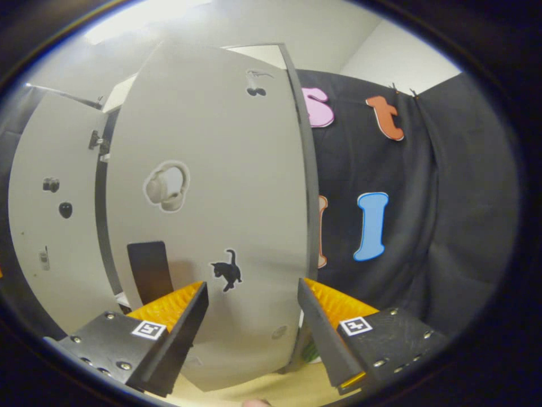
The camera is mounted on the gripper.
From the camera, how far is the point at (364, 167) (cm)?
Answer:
It's roughly 64.0 cm from the lens.
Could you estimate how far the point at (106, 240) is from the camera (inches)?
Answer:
Around 12.7 in.
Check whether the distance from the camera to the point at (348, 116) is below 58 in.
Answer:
Yes.
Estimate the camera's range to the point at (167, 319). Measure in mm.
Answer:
Looks like 73 mm.
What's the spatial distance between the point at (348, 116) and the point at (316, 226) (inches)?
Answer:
25.0 in
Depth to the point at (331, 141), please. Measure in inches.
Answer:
Around 24.9 in.
